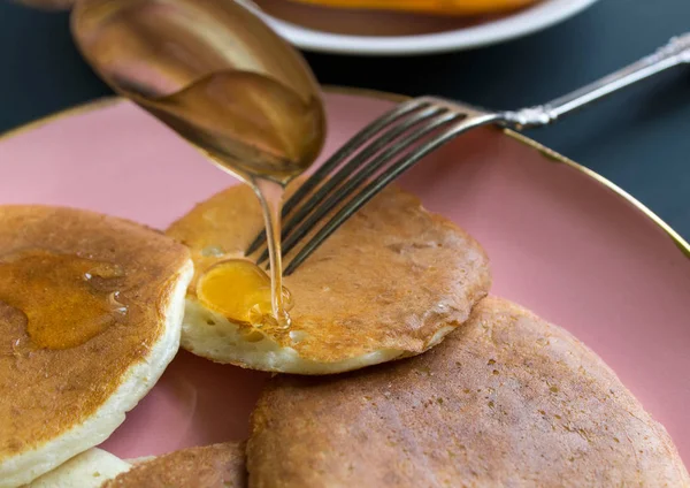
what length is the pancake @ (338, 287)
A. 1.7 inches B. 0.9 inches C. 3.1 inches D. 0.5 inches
C. 3.1 inches
